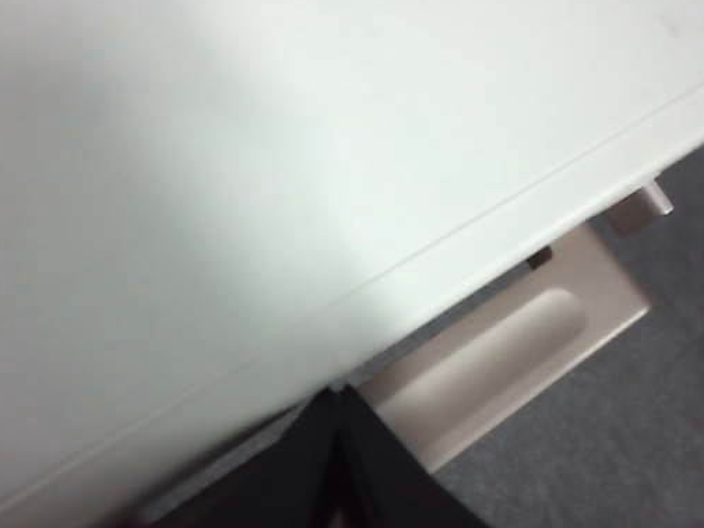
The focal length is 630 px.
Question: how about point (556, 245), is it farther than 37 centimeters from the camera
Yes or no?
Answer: No

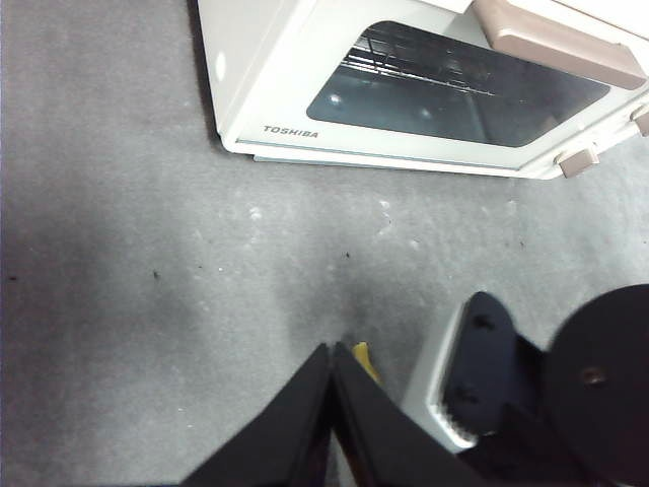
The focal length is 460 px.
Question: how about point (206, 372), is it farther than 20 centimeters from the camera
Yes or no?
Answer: Yes

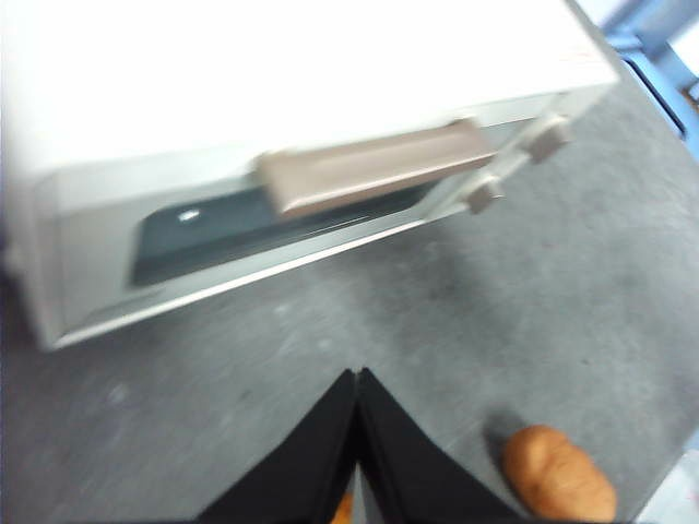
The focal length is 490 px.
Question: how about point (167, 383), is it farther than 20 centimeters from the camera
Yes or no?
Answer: Yes

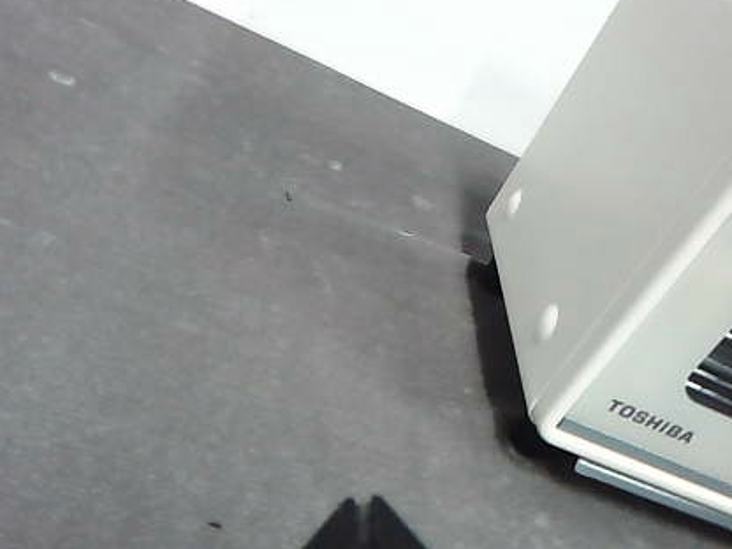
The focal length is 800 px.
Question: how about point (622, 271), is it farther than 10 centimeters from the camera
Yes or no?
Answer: Yes

